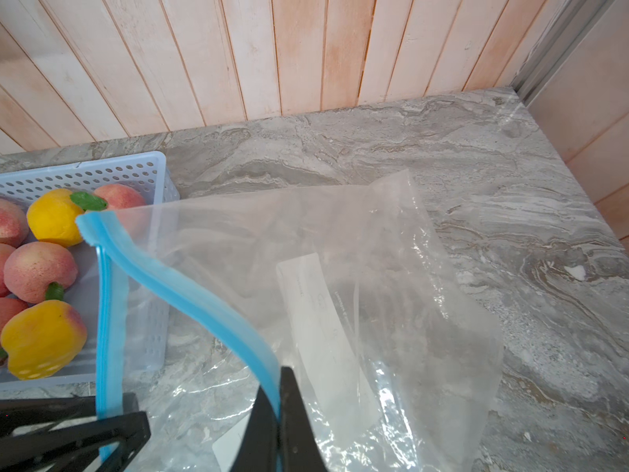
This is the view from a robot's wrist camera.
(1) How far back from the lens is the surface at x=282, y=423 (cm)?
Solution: 6.8 cm
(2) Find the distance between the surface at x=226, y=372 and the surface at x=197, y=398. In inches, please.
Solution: 1.6 in
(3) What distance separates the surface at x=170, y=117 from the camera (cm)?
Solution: 44.7 cm
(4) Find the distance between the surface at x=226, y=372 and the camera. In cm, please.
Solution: 29.9 cm
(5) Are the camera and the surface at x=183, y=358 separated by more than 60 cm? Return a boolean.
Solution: false
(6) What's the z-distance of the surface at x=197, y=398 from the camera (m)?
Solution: 0.287 m
